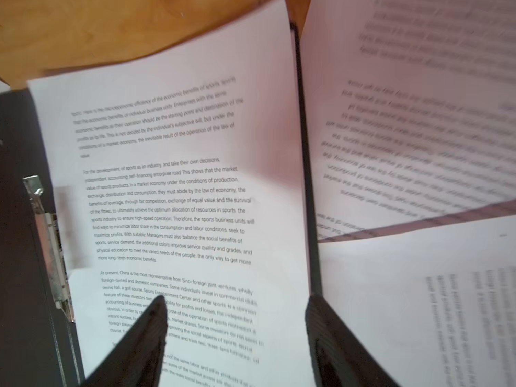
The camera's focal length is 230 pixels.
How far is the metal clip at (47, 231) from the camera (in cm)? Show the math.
Real size ≈ 13.4 cm
Endpoints: (33, 175), (71, 321)
Apparent size = √((71 − 33)² + (321 − 175)²) = 151 px
Distance = focal length × real size ÷ apparent size = 230 × 13.4 ÷ 151 = 20.4 cm
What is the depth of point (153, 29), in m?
0.17
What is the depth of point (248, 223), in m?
0.17
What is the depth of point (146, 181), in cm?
18.4
